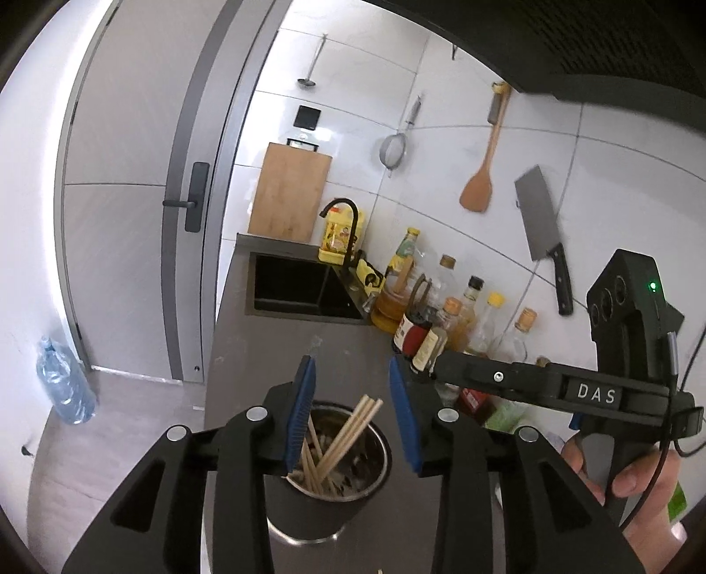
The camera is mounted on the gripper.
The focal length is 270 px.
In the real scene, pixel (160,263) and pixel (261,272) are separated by 48.9 cm, point to point.
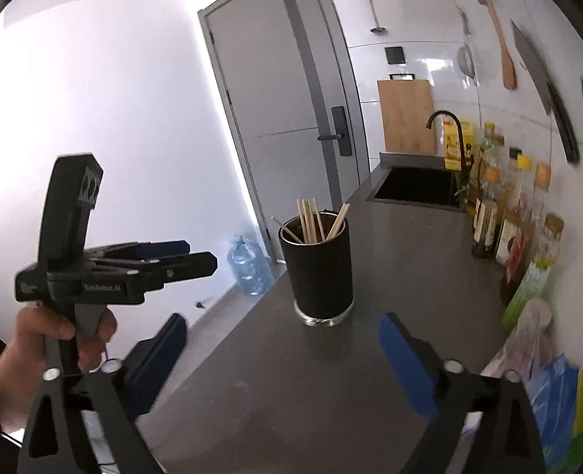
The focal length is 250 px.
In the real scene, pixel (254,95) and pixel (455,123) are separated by 116.4 cm, point to point.
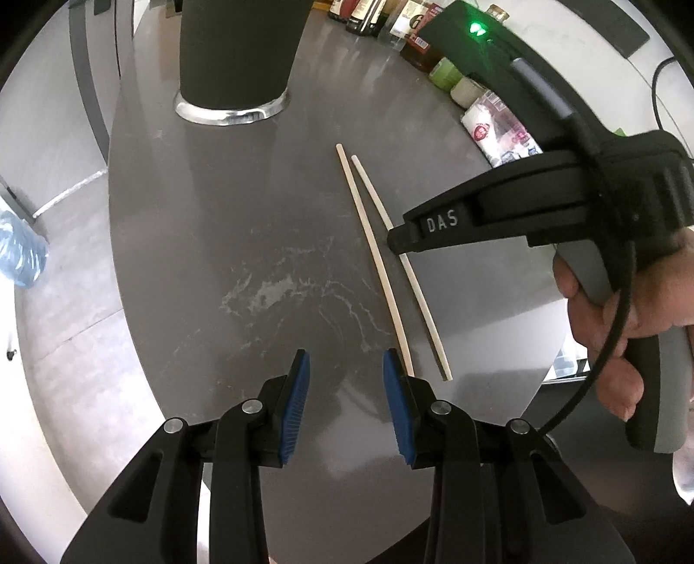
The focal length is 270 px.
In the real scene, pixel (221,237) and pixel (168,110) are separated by 16.2 cm, point to point.
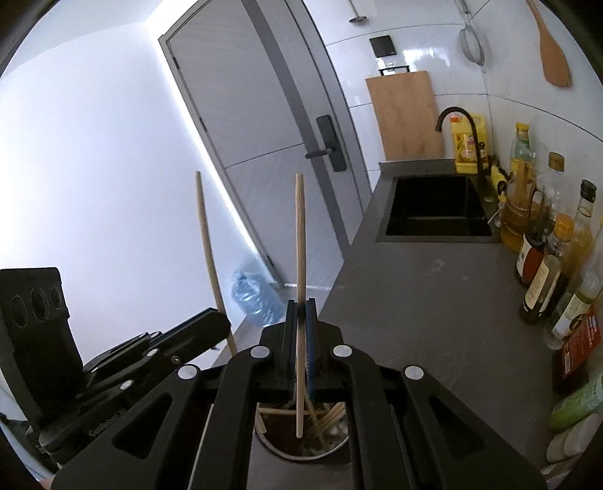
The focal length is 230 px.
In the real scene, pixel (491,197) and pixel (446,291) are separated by 43.8 cm, point to point.
